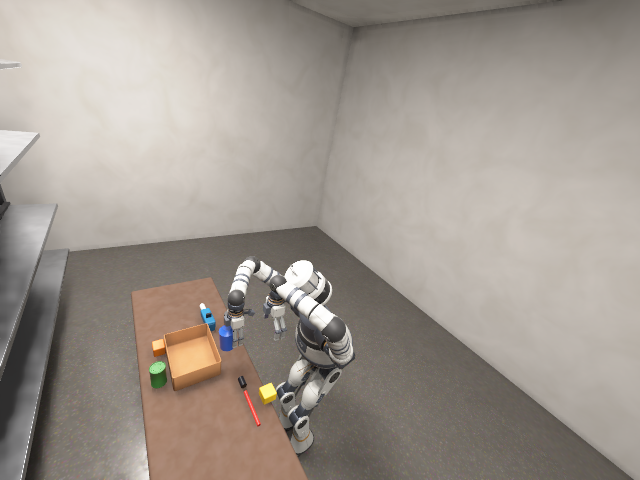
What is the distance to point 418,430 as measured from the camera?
2037 millimetres

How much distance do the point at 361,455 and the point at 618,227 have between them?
7.679 feet

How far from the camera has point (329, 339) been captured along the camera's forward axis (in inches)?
37.73

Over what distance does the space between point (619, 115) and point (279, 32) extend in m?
3.289

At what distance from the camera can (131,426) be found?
5.704ft

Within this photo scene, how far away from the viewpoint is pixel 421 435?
6.591ft

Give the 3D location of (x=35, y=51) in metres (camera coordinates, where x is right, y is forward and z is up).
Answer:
(-2.414, 2.352, 1.599)

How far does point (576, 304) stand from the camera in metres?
2.149

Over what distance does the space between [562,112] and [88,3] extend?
3.981m

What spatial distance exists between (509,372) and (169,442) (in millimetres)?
2868

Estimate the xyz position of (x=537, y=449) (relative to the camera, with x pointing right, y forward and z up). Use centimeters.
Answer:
(162.3, 206.9, -156.3)

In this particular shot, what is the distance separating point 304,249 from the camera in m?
4.170

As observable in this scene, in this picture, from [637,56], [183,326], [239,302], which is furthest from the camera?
[637,56]

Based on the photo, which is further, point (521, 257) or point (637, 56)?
point (521, 257)

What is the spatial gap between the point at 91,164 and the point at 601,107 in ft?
14.595

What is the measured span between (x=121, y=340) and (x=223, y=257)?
1.505 metres

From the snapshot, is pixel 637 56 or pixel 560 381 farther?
pixel 560 381

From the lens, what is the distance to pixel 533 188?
90.19 inches

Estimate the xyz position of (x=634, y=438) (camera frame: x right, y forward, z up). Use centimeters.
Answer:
(223.6, 197.1, -141.1)

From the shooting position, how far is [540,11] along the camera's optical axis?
2126 mm

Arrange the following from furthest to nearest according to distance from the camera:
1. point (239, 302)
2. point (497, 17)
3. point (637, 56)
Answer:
point (497, 17) → point (637, 56) → point (239, 302)

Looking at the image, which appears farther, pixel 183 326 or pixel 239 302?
pixel 183 326

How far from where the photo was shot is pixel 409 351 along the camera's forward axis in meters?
2.715
